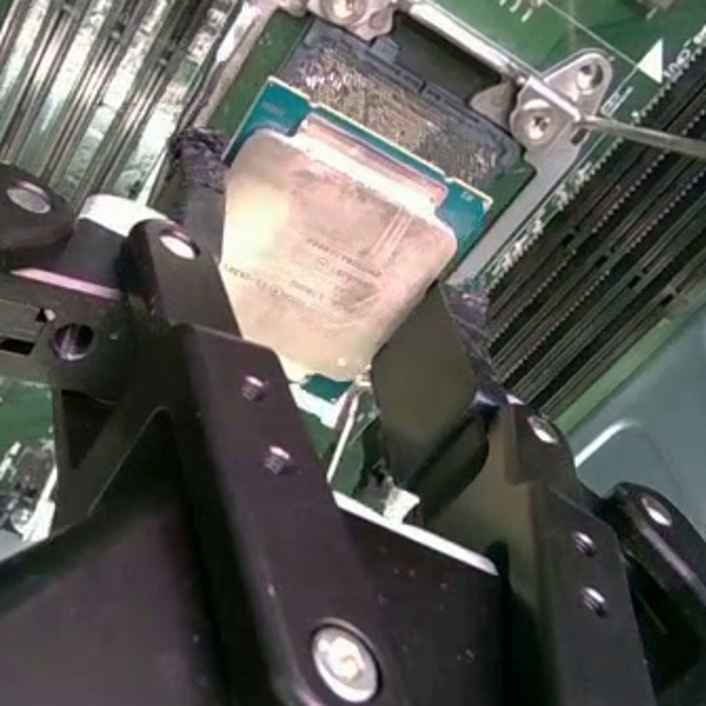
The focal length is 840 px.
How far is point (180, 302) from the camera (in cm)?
10.0
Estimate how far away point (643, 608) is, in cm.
10.5
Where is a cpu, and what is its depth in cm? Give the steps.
Location: (344, 226)
Edges: (226, 192), (416, 302)
Span in pixels = sqrt((416 - 226)**2 + (302 - 192)**2) = 220 px
Physical span ~ 4.0 cm
Distance = focal length * physical span / span in pixels = 840 * 4.0 / 220 = 15.3 cm
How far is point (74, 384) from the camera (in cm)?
10.8
